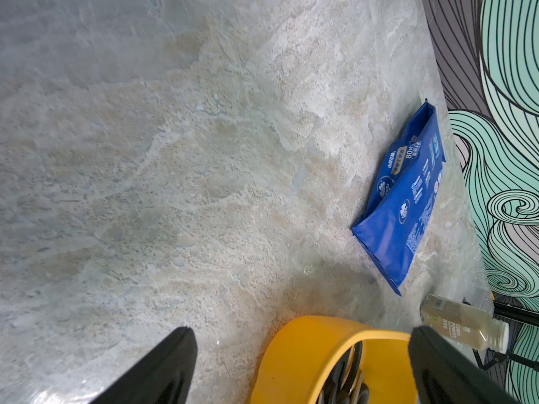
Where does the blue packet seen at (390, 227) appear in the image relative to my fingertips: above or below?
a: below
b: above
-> b
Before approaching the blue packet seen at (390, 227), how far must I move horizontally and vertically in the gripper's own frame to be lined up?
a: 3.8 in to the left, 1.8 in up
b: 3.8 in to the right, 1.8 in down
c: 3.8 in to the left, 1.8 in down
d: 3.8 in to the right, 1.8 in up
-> b
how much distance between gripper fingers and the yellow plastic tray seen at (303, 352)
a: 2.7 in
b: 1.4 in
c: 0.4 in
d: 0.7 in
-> a
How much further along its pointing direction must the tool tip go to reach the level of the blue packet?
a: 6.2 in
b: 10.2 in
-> a
